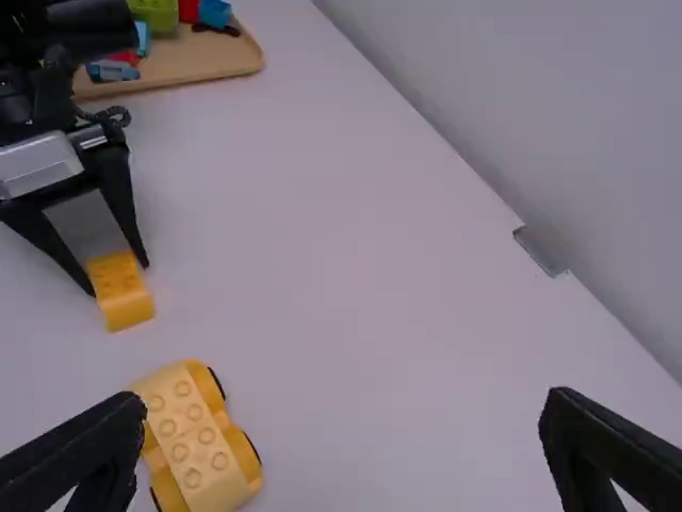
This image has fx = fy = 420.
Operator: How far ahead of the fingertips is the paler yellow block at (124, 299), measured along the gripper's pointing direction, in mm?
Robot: That'd be 180 mm.
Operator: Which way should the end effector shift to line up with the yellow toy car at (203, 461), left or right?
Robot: Easy: left.
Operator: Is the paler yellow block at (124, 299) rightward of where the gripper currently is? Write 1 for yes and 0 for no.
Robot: 0
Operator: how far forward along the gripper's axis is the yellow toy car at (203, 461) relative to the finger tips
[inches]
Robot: 3.6 in or so.
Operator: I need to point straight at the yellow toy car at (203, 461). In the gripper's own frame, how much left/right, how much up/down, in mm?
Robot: Go 80 mm to the left and 131 mm down.
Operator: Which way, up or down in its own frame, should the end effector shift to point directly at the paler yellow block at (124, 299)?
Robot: Move the gripper down.
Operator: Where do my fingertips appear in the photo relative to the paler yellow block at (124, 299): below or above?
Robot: The fingertips appear below the paler yellow block at (124, 299) in the photo.
